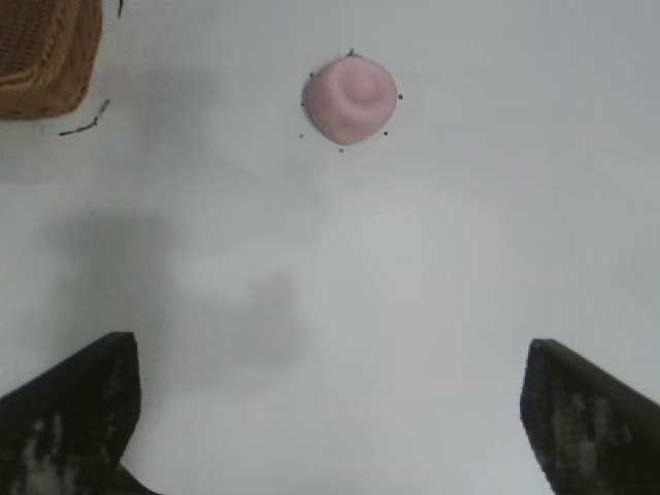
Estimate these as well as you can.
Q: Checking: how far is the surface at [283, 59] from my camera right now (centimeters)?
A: roughly 35.5 centimeters
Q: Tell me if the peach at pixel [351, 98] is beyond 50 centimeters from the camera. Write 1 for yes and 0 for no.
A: 0
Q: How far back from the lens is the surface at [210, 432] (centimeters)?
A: roughly 32.7 centimeters
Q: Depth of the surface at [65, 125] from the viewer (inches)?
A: roughly 14.1 inches
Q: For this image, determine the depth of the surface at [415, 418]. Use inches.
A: roughly 12.6 inches
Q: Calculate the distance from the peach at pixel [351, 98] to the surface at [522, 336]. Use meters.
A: roughly 0.177 meters
